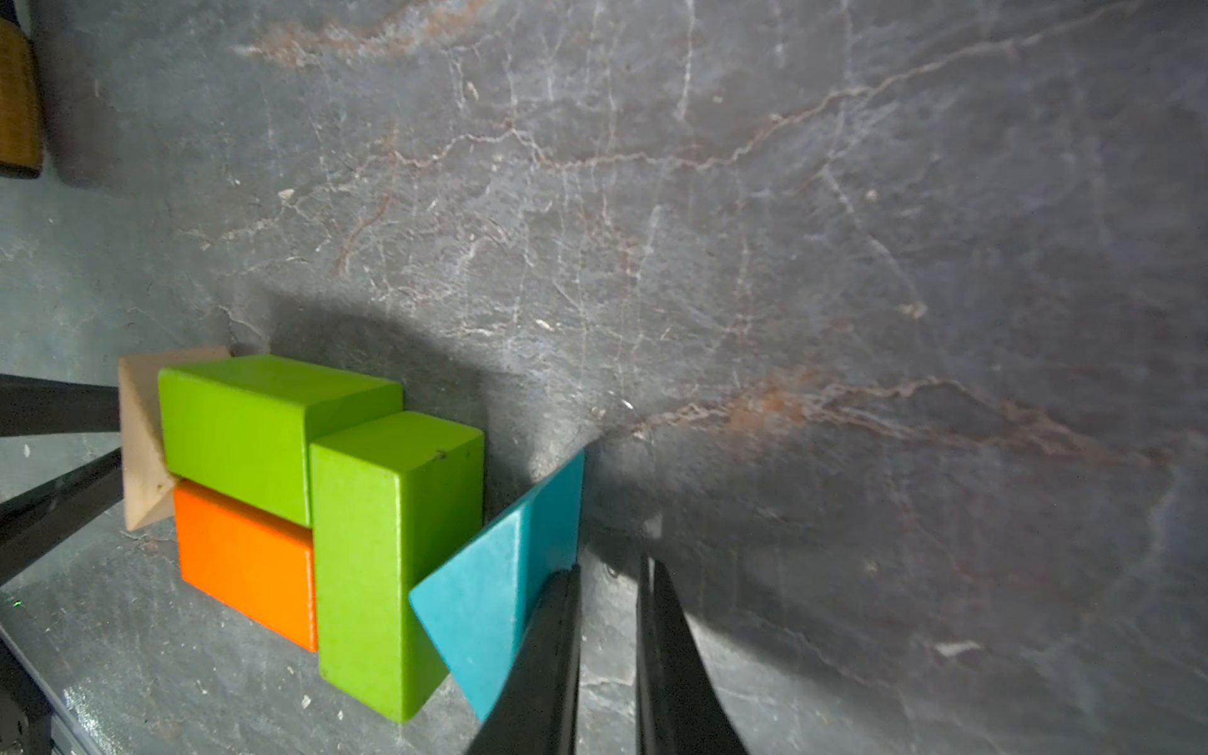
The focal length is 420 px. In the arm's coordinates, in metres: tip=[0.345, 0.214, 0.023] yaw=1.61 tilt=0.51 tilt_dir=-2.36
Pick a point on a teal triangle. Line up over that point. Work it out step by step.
Teal triangle: at (497, 587)
Where the gripper would land: (636, 574)
Offset right in the image ≈ -0.019 m
Offset up in the image ≈ 0.012 m (measured parallel to the ground, though from here the point appears below the landing spot)
Image right, in the arm's axes = (cos(yaw), sin(yaw)) = (cos(1.61), sin(1.61)) = (-0.039, 0.999)
Image up, in the arm's axes = (-sin(yaw), cos(yaw)) = (-0.999, -0.039)
Move = offset right · image right + offset up · image up = -0.019 · (-0.039, 0.999) + 0.012 · (-0.999, -0.039) = (-0.011, -0.019) m
Target = tip + move = (0.345, 0.214) + (-0.011, -0.019) = (0.334, 0.195) m
Distance to move = √((-0.011)² + (-0.019)²) = 0.022 m
Lined up before the move (within 0.02 m)? 0.022 ≥ 0.02, so no
